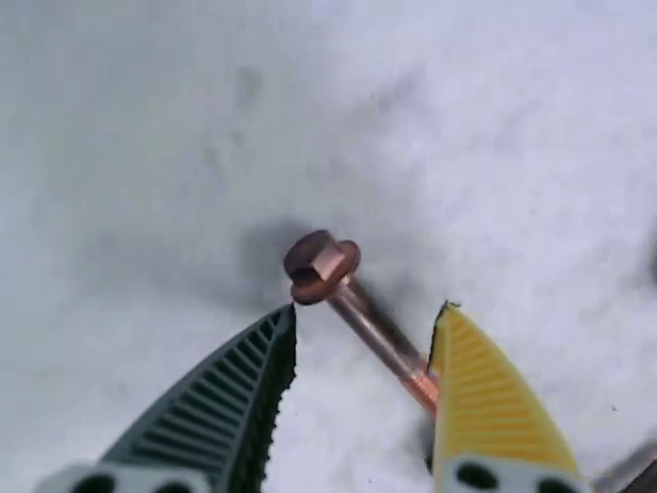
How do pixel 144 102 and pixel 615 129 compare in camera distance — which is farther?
pixel 615 129

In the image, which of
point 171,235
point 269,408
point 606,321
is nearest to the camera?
point 269,408

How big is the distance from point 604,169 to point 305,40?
3.82 inches

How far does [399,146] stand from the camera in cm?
12.8

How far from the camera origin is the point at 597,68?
0.134 metres

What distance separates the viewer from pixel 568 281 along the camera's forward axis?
148mm

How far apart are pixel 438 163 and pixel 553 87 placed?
1.56 inches

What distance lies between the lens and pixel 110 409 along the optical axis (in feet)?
0.423

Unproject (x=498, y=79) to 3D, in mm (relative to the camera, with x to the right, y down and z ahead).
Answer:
(47, -47, 129)

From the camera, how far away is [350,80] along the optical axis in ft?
0.399

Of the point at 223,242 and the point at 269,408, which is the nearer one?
the point at 269,408

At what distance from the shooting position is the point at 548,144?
136 millimetres

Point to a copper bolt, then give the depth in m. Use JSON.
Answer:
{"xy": [344, 298], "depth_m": 0.128}

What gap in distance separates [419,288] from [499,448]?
6.3 centimetres

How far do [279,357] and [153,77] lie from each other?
0.074 m

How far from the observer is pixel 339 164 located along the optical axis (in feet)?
0.414

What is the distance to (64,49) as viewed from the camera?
10.8 cm

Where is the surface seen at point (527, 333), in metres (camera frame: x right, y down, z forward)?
(0.063, 0.028, 0.150)
